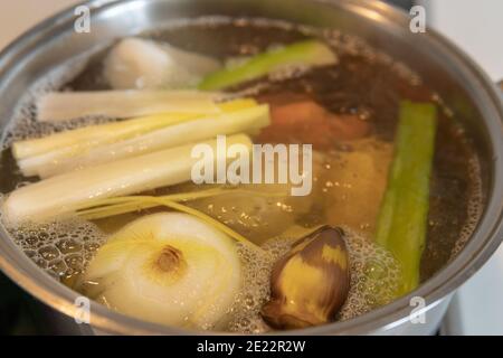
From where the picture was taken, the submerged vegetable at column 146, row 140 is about 551 mm away.
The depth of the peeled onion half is 474 mm.
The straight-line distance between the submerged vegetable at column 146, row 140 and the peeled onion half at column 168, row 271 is 101 mm.
